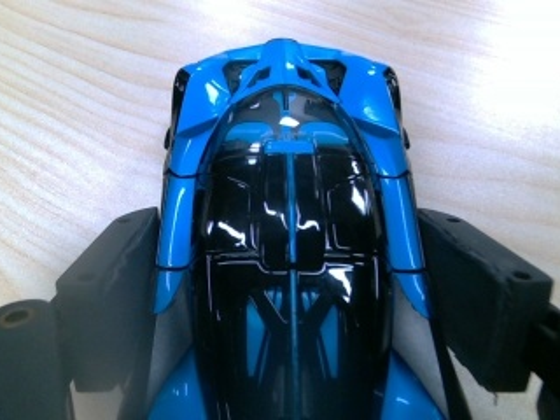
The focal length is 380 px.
(1) Find the distance between the point at <238, 399> and the camera. (in cm) A rough figure will do. Format: JSON
Solution: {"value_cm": 7}
(2) Estimate how far the point at <308, 399> lies from the point at <56, 34> in the physical scene. (in cm) A rough figure will do. Format: JSON
Solution: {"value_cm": 18}
(3) Along the optical axis, what's the offset from the point at <308, 399> to the point at <56, 34>, in cm? A rough figure will do. Format: JSON
Solution: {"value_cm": 9}
(4) Give me the range from the camera to the point at <499, 93>. (in cm) A rough figure will do. Format: JSON
Solution: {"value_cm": 14}
(5) Give me the range from the camera to the point at <354, 202>. (in cm) A rough figure will do. Format: JSON
Solution: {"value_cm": 8}
(6) nearer the camera? the point at <527, 21> or the point at <368, 139>
Format: JSON
Solution: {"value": "point at <368, 139>"}
(7) Give the 3D distance separating the point at <499, 93> and the point at <368, 139>. (in cm) A rough figure will do. Format: JSON
Solution: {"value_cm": 9}
